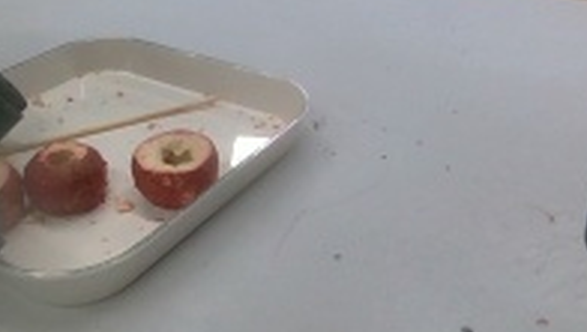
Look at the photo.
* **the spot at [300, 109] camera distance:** 27.7 cm.
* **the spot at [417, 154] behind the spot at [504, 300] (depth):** 6.8 cm.
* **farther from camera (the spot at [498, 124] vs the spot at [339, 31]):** The spot at [339, 31].
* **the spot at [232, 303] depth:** 20.5 cm.
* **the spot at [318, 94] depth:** 31.9 cm.
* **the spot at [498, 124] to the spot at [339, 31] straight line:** 12.9 cm.
